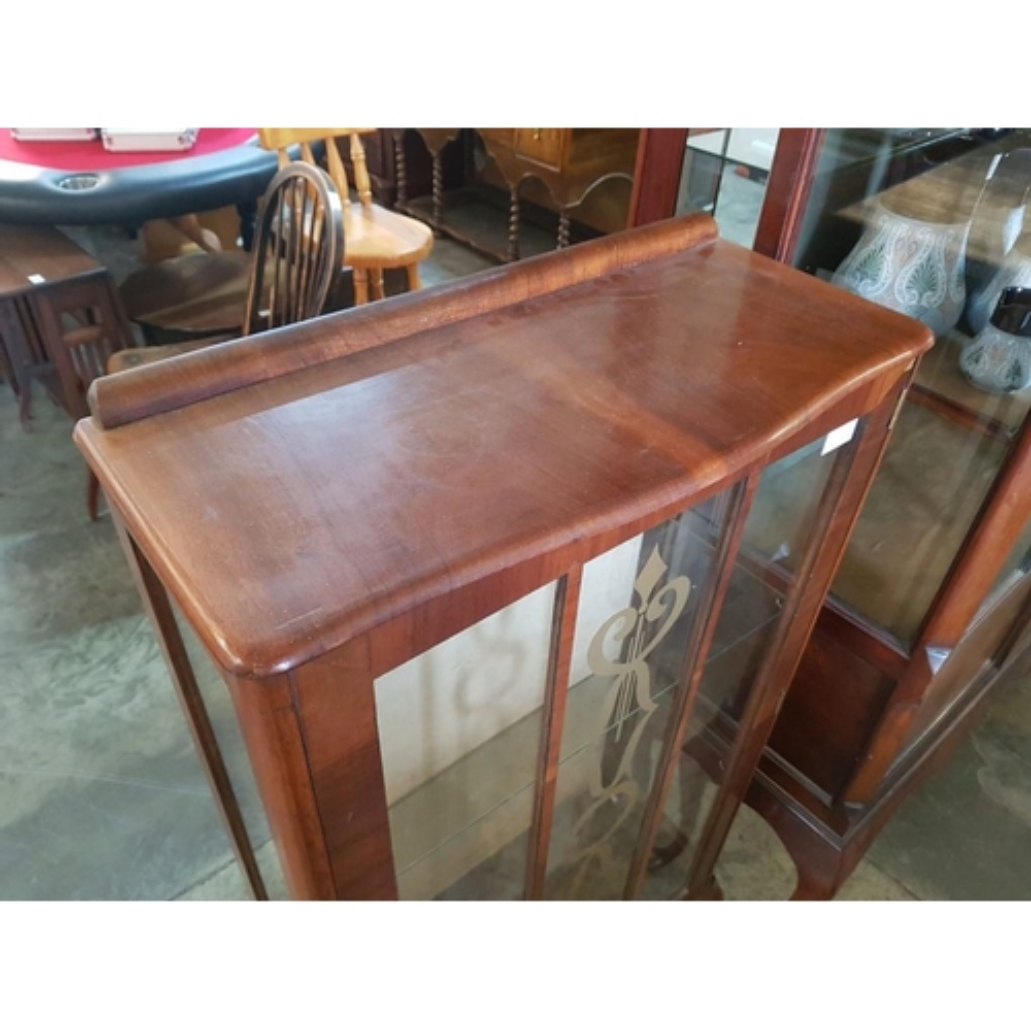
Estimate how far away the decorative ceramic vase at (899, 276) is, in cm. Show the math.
Endpoints: (842, 260), (958, 319)
Actual span ~ 13.6 cm
Span in the image = sqrt((958 - 842)**2 + (319 - 260)**2) = 130 px
Focal length ~ 840 px
Distance = focal length * actual span / span in the image = 840 * 13.6 / 130 = 87.9 cm
